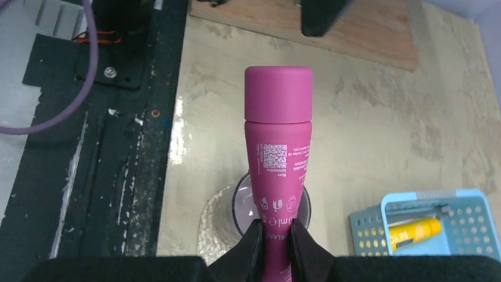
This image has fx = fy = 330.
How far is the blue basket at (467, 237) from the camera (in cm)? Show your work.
Real size ≈ 22.0 cm
Opposite edges: (349, 219), (493, 226)
Size in the image = √((493 - 349)² + (226 - 219)²) = 144 px
Distance from the camera = focal length × real size / size in the image = 330 × 22.0 / 144 = 50.4 cm
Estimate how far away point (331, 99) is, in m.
0.54
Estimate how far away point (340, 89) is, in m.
0.56
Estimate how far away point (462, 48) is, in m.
0.76
